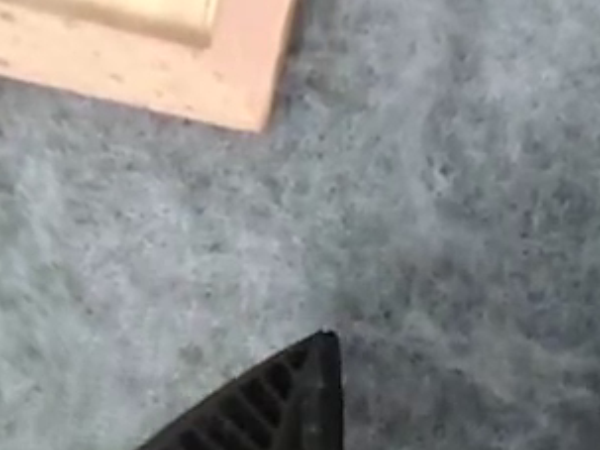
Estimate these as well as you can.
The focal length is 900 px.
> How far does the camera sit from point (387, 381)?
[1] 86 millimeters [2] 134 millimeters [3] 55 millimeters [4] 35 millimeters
2
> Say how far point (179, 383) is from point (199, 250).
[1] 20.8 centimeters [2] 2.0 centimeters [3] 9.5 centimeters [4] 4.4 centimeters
2
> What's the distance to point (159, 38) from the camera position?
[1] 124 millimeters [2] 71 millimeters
1
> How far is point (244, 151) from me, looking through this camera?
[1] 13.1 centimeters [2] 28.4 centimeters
1
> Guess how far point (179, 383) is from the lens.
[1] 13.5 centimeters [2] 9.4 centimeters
1
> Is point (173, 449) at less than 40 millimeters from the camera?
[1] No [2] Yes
1
